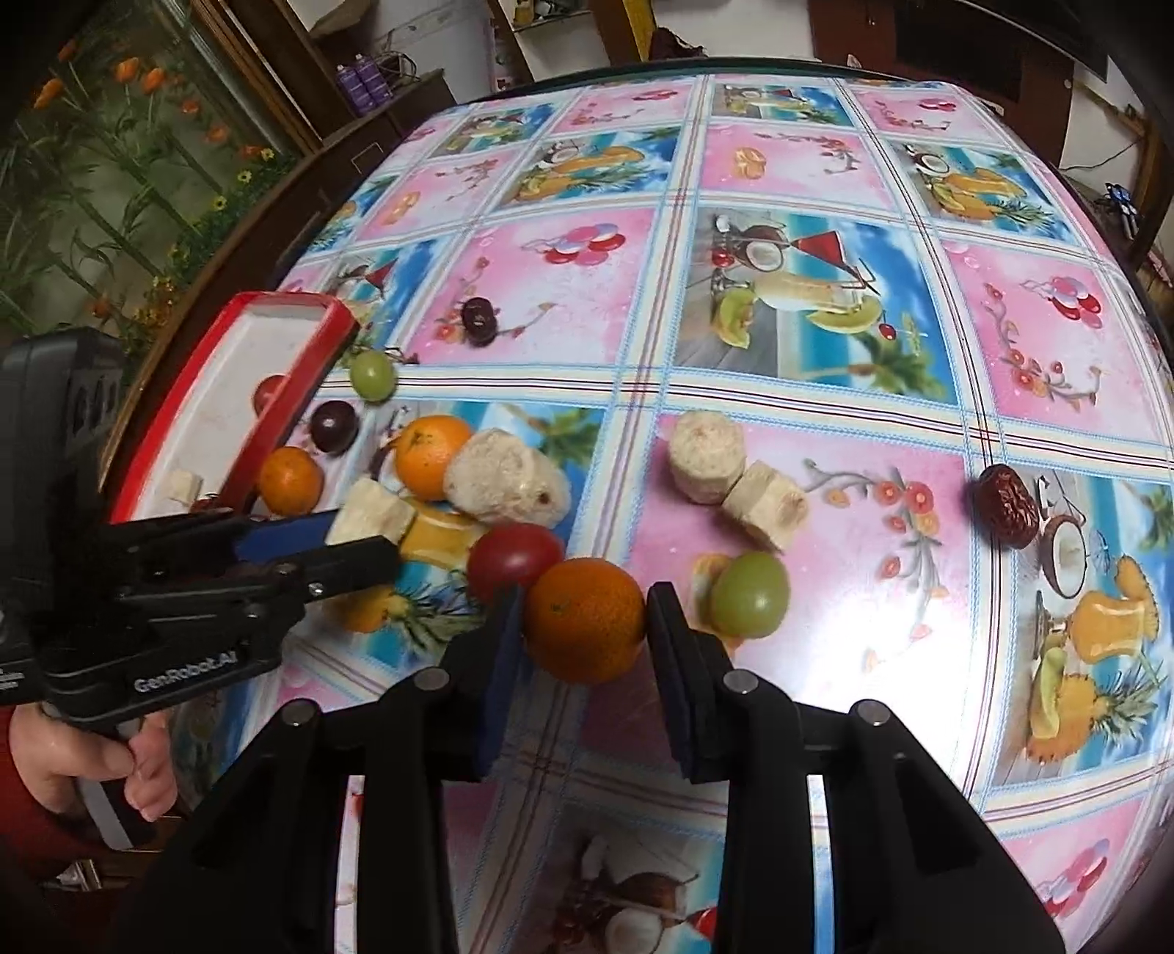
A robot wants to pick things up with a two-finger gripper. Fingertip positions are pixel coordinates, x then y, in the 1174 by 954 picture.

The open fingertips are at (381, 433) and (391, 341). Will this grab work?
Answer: Yes

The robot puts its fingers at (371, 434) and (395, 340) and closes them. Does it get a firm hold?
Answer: Yes

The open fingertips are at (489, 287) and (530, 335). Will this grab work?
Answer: No

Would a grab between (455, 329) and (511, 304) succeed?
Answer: Yes

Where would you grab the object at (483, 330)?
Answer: [[451, 344], [519, 310]]

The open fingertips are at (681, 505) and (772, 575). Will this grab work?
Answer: No

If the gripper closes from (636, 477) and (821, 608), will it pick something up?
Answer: Yes

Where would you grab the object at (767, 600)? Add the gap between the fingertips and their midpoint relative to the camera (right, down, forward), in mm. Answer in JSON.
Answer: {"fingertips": [[645, 540], [841, 495]], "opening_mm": 67, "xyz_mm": [52, 11, 137]}

